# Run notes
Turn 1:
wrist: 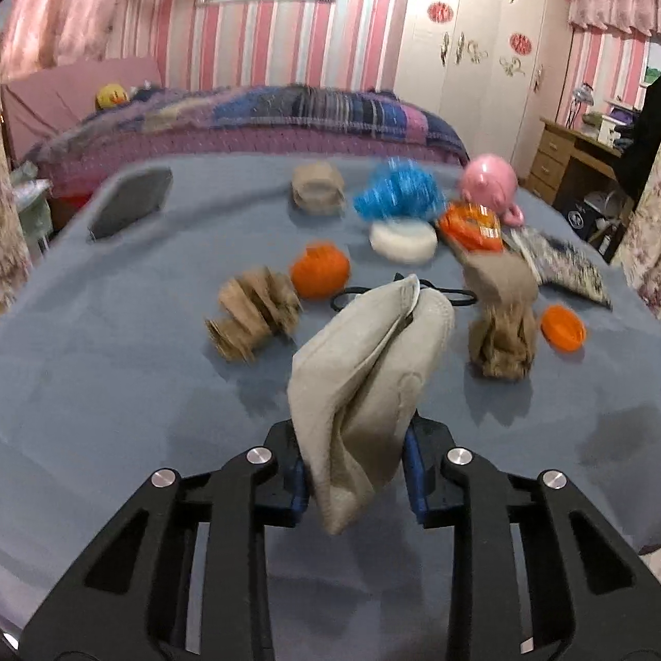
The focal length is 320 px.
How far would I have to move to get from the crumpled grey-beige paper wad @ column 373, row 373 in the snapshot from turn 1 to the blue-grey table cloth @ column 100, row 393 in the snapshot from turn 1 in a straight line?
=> 15.4 centimeters
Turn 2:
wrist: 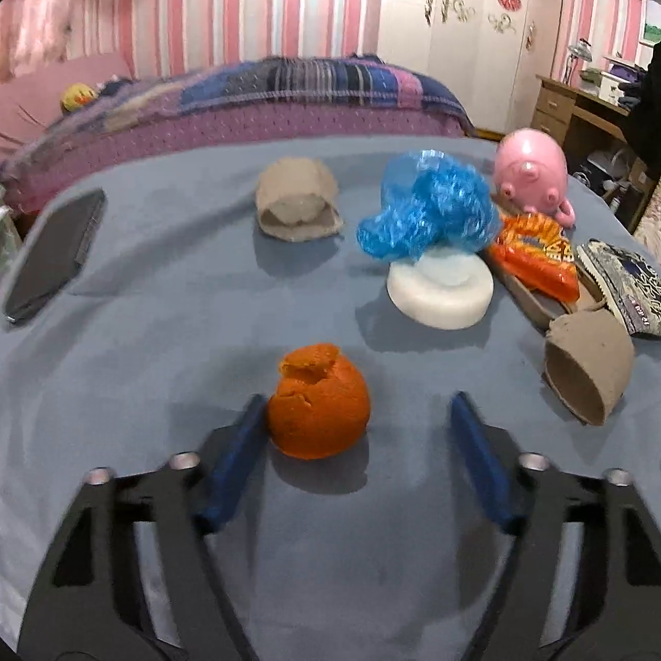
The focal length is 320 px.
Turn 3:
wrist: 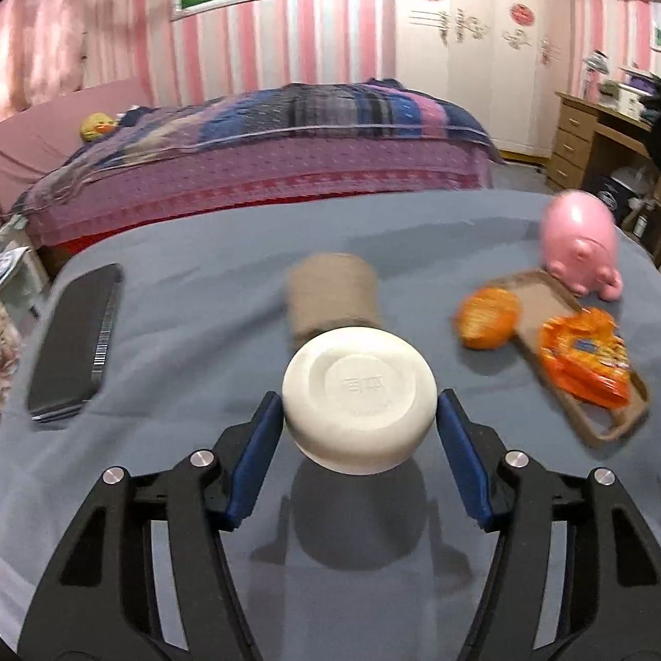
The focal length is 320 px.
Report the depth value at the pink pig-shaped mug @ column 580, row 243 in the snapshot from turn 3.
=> 19.5 centimeters
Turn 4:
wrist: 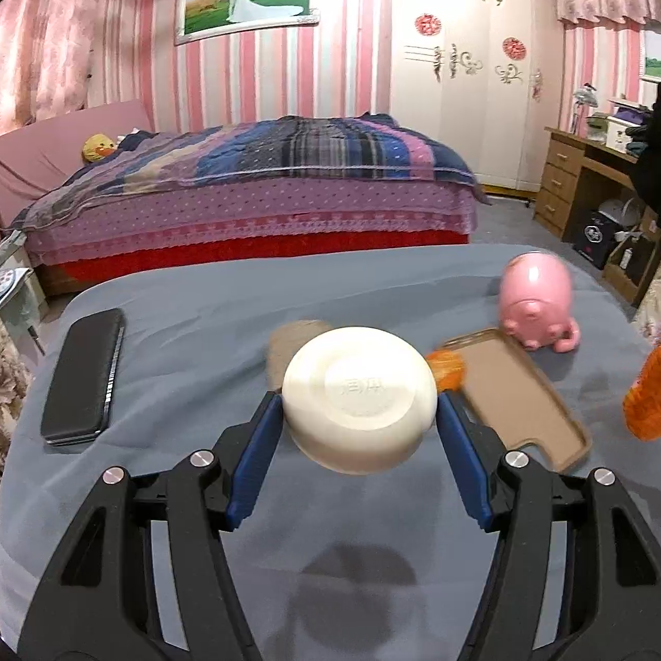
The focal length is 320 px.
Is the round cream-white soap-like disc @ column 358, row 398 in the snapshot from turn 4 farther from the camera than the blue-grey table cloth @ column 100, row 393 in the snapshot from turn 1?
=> No
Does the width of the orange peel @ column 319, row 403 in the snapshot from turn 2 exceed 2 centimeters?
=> Yes
